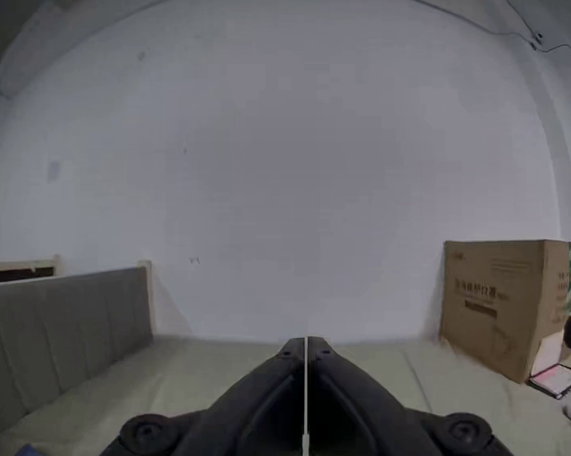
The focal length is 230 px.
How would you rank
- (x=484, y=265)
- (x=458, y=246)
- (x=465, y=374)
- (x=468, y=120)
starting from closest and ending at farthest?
(x=465, y=374), (x=484, y=265), (x=458, y=246), (x=468, y=120)

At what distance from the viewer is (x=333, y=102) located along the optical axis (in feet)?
3.524

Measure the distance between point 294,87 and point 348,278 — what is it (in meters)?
1.029

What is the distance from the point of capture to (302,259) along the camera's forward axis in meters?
1.030

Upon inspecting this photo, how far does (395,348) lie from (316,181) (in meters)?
0.860

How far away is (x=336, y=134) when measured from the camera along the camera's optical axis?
41.85 inches

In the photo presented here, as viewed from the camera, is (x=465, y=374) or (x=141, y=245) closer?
(x=465, y=374)

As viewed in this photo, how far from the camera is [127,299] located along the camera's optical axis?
32.36 inches

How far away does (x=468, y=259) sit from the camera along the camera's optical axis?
31.54 inches

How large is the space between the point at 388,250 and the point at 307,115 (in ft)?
2.583

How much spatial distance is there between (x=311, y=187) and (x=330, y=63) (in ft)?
2.548

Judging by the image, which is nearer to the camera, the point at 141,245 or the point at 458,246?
the point at 458,246

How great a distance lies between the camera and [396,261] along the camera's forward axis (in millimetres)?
1006

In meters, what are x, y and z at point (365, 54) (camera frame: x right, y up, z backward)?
(0.455, 1.077, -1.083)

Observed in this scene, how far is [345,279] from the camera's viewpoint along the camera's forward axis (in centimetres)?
101.2

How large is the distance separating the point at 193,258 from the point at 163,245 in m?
0.184

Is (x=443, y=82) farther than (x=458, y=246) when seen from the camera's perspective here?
Yes

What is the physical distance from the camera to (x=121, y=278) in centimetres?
80.5

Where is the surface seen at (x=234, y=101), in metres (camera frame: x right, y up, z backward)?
(-0.285, 0.686, -1.105)

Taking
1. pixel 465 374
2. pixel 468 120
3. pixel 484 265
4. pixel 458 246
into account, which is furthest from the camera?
pixel 468 120

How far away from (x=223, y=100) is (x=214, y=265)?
0.873 meters

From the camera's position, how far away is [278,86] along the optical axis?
1.097 m

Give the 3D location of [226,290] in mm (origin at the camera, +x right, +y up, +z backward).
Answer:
(-280, -290, -1035)
